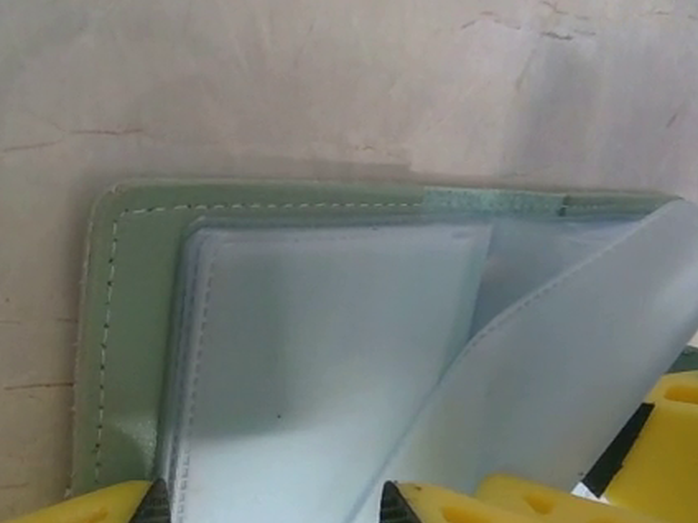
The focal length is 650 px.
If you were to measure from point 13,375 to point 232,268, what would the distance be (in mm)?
32

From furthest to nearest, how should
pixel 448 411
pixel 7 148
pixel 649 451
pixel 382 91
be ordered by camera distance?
pixel 649 451 > pixel 448 411 > pixel 382 91 > pixel 7 148

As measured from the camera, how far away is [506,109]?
0.414 feet

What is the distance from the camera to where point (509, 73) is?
12.4 centimetres

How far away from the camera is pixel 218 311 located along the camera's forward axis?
0.09 meters

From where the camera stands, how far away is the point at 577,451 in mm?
150

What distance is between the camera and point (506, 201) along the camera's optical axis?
0.442 ft

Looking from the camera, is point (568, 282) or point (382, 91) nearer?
point (382, 91)

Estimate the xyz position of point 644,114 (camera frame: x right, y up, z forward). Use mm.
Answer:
(69, 34, 160)

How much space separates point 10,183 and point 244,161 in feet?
0.10

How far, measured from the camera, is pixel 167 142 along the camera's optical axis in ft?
0.27

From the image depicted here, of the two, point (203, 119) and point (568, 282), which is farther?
point (568, 282)

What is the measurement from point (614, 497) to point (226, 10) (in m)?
0.14

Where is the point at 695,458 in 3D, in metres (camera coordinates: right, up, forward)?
(0.077, -0.044, 0.152)

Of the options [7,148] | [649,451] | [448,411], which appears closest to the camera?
[7,148]

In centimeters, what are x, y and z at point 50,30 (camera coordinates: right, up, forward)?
(-3.3, 2.6, 6.9)

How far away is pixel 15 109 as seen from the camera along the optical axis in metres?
0.07

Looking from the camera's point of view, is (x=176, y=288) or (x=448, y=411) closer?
(x=176, y=288)

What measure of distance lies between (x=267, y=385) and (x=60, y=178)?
44 millimetres

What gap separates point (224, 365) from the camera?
9.3 centimetres

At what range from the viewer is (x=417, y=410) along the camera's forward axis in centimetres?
12.7

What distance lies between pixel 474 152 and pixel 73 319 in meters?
0.08
